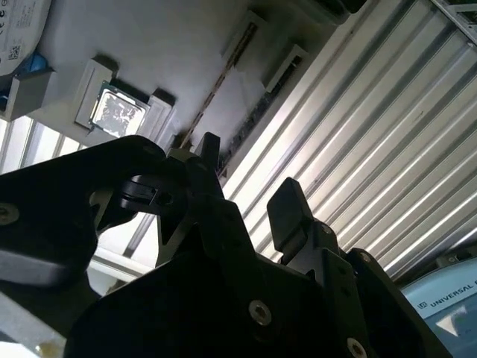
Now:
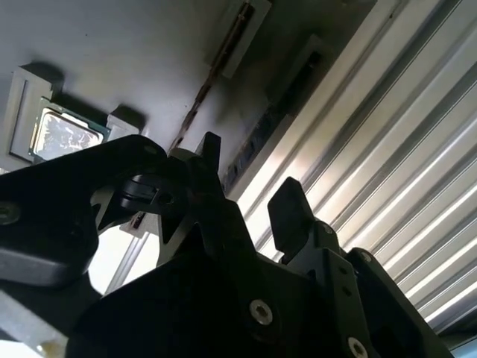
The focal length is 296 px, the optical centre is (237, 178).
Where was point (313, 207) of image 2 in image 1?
[296, 172]
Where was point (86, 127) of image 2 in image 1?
[133, 103]
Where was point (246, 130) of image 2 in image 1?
[248, 110]
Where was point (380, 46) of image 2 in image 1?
[344, 53]
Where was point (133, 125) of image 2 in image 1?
[167, 103]
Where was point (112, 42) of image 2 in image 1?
[157, 43]
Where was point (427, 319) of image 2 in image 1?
[384, 268]
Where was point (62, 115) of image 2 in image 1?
[117, 94]
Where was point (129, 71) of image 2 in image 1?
[166, 64]
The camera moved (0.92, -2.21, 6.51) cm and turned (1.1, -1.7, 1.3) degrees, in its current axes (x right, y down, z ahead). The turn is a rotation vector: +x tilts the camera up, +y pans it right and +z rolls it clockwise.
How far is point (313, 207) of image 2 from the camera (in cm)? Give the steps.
Match in image 1: (296, 172)
Lens distortion: small
Corrected for the turn = (296, 172) rotated by (-1.1, 1.7, -1.3) degrees = (305, 176)
Shift in y = 176 - 207 = -31 px
Pixels from centre = 176 - 178 = -2 px
Depth = (focal length * move down - pixels from centre * move ahead) / shift = (296 * (-2.21) - (-2) * 6.51) / (-31) = (-654.16 - (-13.02)) / (-31) = -641.14 / (-31) = 20.7 cm
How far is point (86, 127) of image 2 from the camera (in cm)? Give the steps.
Match in image 1: (133, 103)
Lens distortion: small
Corrected for the turn = (133, 103) rotated by (-1.1, 1.7, -1.3) degrees = (142, 112)
Shift in x = 142 - 86 = 56 px
Pixels from centre = 142 - 237 = -95 px
Depth = (focal length * move right - pixels from centre * move ahead) / shift = (296 * 0.92 - (-95) * 6.51) / 56 = (272.32 - (-618.45)) / 56 = 890.77 / 56 = 15.9 cm
